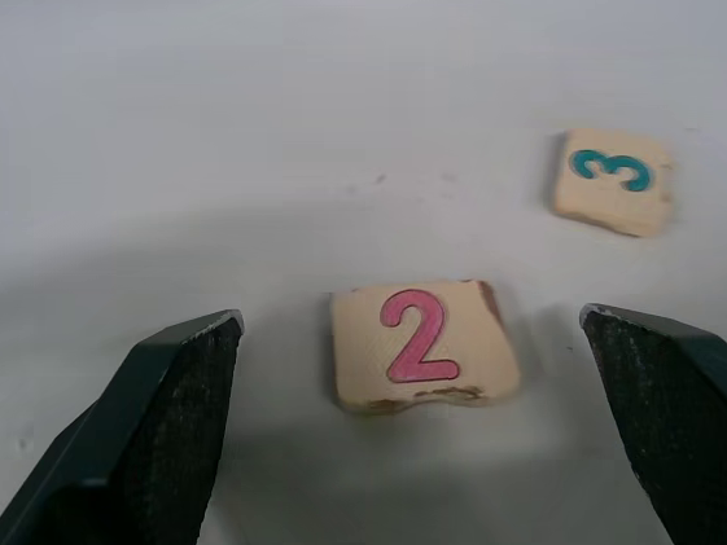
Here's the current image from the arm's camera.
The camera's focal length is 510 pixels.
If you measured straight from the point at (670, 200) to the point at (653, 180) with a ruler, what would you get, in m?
0.007

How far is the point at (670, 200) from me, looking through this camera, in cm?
13.3

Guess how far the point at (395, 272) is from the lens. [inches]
4.6

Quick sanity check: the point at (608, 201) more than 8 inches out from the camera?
no

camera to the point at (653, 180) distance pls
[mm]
134

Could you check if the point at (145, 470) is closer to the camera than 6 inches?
yes

